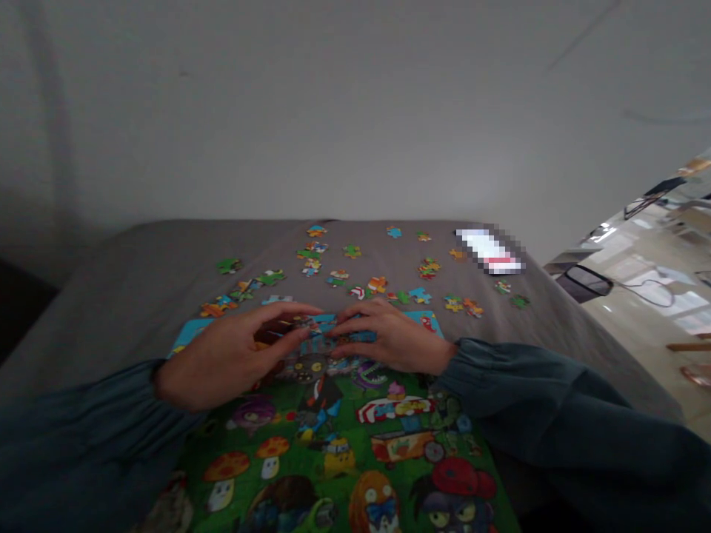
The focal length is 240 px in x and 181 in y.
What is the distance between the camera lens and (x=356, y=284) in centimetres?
35.7

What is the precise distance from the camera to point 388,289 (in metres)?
0.356

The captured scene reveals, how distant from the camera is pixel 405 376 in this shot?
257mm

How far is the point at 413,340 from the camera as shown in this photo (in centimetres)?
22.6

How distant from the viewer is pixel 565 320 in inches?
13.04

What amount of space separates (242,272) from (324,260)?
114 mm

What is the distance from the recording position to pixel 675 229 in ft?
9.098

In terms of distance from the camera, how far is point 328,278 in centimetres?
36.1

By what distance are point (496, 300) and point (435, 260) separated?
13.4cm

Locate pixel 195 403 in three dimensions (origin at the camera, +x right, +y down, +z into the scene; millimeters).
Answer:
(-112, 131, 187)

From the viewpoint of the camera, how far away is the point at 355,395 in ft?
0.788

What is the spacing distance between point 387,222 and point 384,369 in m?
0.360

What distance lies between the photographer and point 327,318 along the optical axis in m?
0.312

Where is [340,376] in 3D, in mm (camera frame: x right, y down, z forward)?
(-14, 155, 255)

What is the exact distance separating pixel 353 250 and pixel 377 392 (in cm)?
27.0

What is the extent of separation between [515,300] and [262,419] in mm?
382

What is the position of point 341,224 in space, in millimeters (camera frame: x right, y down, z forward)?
(-23, -109, 470)
